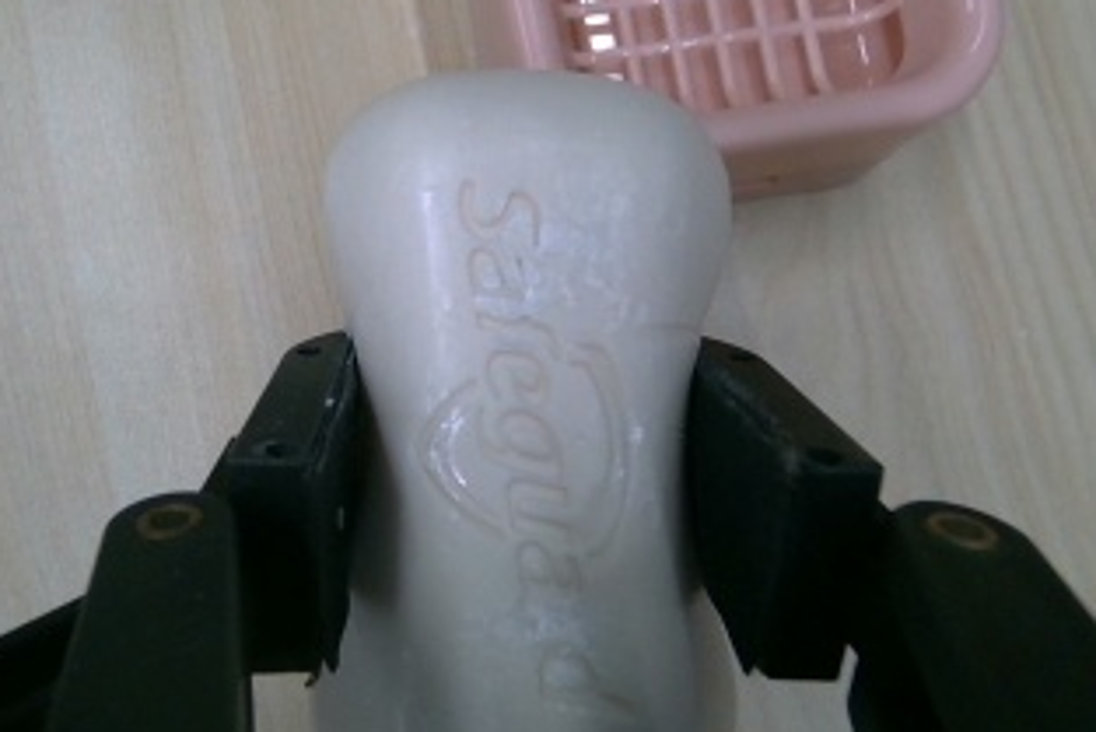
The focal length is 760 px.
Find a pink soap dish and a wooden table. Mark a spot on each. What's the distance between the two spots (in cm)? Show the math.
Pink soap dish: pixel (768, 36), depth ≈ 15.4 cm
Wooden table: pixel (15, 260), depth ≈ 15.4 cm
Difference in the image plane ≈ 16.0 cm
Depth difference = 15.4 - 15.4 = 0.0 cm
Straight-line distance = sqrt(difference in the image plane^2 + depth difference^2) = sqrt(16.0^2 + 0.0^2) = 16.0 cm
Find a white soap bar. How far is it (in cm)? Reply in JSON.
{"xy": [523, 351], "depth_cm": 7.1}
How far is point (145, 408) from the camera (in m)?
0.151
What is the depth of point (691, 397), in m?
0.081
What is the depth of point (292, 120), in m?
0.158
